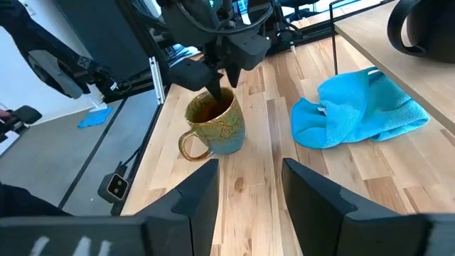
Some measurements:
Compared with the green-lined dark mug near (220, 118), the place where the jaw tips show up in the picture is lower.
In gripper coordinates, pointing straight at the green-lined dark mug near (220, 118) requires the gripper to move down.
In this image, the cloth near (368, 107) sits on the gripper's right.
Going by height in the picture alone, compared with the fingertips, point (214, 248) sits lower.
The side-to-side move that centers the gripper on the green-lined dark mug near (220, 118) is 0.03 metres left.
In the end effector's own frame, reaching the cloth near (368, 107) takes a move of 0.23 metres right, 0.05 metres down and 0.30 metres forward.
